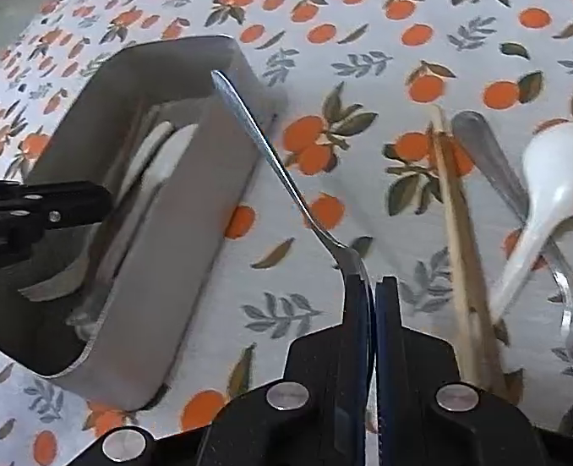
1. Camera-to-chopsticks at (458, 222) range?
About 224 millimetres.
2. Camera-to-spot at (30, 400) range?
About 276 millimetres.
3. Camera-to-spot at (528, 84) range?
About 252 millimetres.
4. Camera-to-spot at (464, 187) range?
About 238 millimetres.
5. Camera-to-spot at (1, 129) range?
About 475 millimetres.
